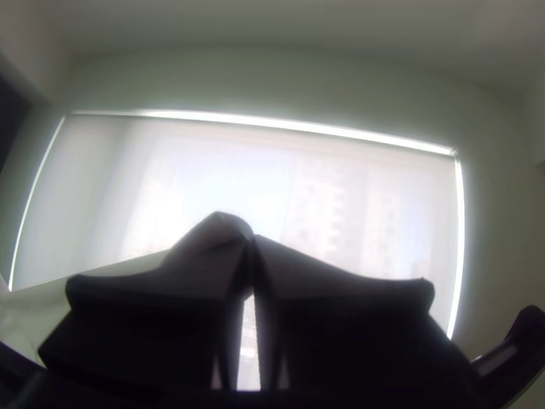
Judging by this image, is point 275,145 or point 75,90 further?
point 75,90

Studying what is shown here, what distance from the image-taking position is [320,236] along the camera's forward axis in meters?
0.80

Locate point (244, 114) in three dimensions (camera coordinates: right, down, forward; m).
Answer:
(-0.102, -0.329, 0.913)

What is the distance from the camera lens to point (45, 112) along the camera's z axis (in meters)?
1.07

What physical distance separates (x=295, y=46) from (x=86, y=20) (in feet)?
3.62

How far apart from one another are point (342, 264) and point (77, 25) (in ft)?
5.53

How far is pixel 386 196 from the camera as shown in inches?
32.03

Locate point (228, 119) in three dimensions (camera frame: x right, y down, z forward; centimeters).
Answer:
(-16.2, -31.3, 91.5)

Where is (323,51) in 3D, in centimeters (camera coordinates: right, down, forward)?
(23.2, -64.3, 96.2)

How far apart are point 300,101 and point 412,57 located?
558mm

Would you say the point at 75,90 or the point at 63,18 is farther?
the point at 75,90

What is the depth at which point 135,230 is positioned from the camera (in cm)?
83.8

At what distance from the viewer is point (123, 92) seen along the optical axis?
1.01 metres

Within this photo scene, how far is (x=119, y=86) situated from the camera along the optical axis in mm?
1026

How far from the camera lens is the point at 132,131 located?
959 mm

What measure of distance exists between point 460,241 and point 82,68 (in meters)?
2.10

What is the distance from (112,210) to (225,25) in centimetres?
89.4

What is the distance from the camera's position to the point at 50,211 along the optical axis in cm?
88.6

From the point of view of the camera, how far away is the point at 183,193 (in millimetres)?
864

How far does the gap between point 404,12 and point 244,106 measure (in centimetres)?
73.3

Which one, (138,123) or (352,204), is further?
(138,123)
